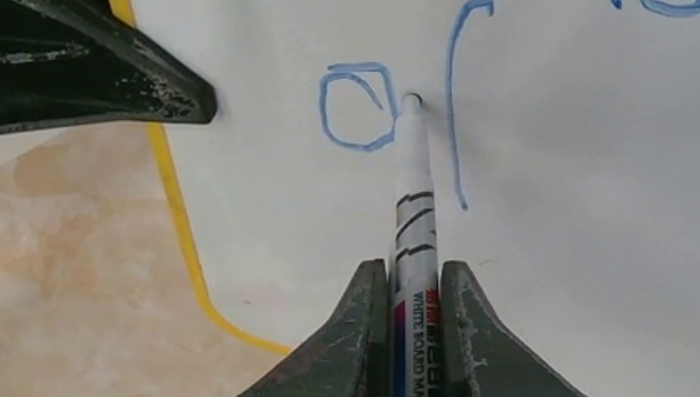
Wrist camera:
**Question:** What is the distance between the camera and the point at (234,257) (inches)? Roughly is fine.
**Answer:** 11 inches

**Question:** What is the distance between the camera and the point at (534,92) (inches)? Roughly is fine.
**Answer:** 7 inches

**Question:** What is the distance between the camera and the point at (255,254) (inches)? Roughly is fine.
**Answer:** 11 inches

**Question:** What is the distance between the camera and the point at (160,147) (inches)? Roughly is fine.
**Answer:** 9 inches

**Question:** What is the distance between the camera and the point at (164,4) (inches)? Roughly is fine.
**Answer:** 8 inches

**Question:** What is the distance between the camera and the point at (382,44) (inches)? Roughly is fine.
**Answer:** 7 inches

